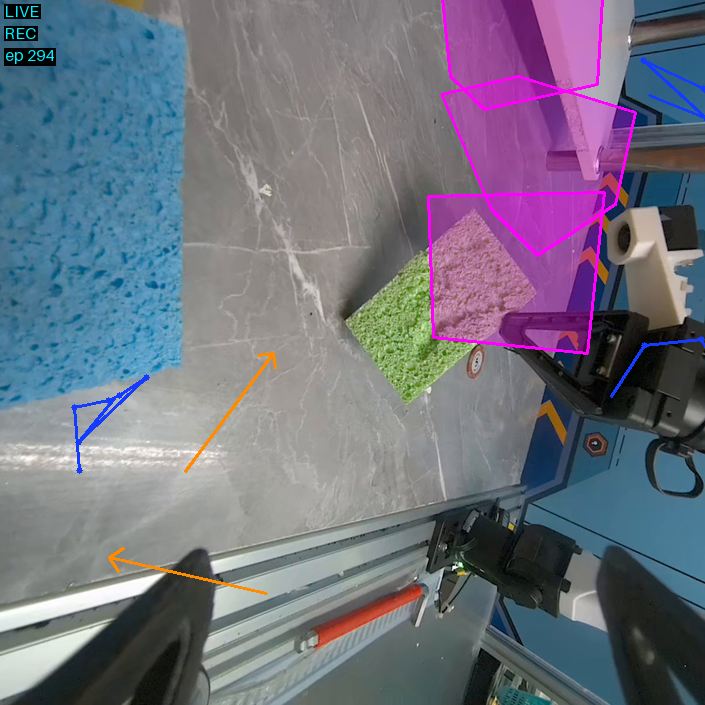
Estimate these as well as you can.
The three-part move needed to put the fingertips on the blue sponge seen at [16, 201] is 11 cm to the left, 7 cm up and 6 cm forward.
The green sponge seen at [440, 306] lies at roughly 27 cm from the camera.
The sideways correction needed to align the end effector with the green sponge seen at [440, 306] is 3 cm to the right.
